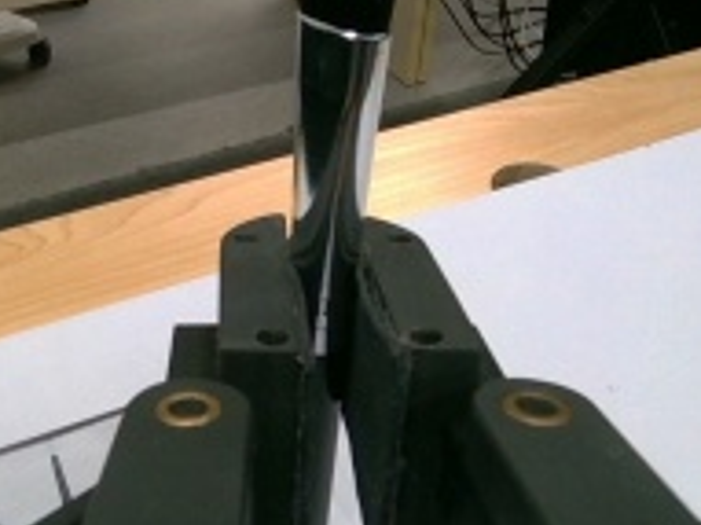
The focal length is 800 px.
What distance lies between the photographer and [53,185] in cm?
138.3

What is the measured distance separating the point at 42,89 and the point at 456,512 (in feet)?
5.672

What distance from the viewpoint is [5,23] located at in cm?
161.9

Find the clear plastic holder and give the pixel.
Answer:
(9,479)

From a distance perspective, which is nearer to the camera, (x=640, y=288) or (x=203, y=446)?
(x=203, y=446)

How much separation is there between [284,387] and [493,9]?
6.248 ft

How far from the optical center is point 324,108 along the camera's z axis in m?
0.085

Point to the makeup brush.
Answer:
(346,75)

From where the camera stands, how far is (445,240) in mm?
369

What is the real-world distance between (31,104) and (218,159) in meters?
0.451

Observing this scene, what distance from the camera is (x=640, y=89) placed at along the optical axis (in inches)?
20.89

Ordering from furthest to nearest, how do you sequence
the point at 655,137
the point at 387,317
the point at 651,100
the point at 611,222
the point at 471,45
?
the point at 471,45, the point at 651,100, the point at 655,137, the point at 611,222, the point at 387,317

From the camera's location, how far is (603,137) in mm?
482

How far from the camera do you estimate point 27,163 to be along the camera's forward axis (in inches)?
56.22

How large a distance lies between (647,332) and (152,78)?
152.1 cm

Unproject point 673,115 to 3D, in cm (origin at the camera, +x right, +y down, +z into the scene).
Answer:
(19.1, -8.9, 50.6)

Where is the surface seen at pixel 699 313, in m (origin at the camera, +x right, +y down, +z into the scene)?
(0.139, 0.020, 0.345)

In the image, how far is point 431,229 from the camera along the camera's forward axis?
1.226 ft

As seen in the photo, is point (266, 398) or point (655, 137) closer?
point (266, 398)
